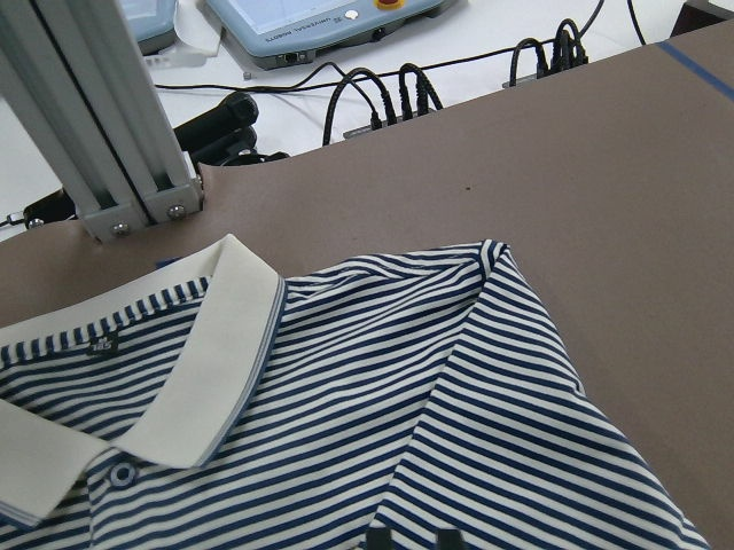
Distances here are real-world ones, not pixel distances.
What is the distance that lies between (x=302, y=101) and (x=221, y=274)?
344 mm

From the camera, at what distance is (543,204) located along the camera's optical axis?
1.061ft

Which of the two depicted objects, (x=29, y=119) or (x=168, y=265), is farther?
(x=168, y=265)

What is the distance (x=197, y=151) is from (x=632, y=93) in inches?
13.42

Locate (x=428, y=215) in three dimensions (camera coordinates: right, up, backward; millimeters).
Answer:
(36, 35, -322)

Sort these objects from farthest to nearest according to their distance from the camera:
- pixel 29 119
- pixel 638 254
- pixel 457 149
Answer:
pixel 457 149 → pixel 638 254 → pixel 29 119

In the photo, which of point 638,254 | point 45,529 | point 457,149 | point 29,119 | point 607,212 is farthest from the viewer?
point 457,149

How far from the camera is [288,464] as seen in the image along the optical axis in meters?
0.23

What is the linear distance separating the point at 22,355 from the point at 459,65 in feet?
1.67

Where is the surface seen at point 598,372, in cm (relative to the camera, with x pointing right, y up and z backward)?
(11.2, -4.9, -25.9)

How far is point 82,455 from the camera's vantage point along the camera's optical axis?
234mm

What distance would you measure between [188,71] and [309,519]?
1.802ft

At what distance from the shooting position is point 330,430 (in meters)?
0.24

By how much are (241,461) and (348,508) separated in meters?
0.05

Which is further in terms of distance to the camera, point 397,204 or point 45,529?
point 397,204

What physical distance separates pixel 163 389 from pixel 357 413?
9.4 cm

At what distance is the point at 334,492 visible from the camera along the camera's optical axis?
0.23 meters

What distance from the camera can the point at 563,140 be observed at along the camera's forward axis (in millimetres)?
356

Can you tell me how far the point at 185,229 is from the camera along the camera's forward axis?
0.32m

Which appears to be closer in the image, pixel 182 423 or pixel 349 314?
pixel 182 423

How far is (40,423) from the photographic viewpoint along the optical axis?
245 mm

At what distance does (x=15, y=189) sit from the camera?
50.9cm

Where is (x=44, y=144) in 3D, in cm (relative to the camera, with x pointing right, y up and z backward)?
(-15.7, 6.2, -25.7)
